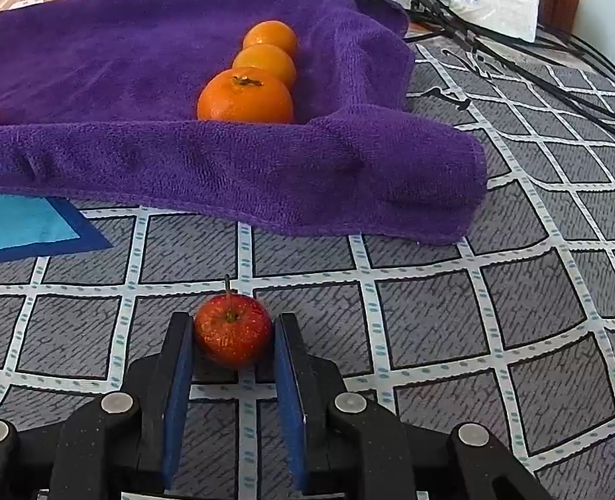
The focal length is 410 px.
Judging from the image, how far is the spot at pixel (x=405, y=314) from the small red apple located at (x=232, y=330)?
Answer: 6.1 cm
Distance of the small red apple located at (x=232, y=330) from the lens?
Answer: 10.9 cm
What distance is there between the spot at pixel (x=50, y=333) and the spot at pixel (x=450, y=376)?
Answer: 13.8 cm
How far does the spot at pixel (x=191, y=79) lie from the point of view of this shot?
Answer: 22.0 cm
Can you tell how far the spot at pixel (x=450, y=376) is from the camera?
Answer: 12.3 cm
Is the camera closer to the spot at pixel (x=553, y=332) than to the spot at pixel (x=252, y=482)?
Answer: no
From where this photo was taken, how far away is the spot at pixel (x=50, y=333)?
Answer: 12.3 cm
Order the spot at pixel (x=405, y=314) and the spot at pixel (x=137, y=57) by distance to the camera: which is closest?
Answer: the spot at pixel (x=405, y=314)
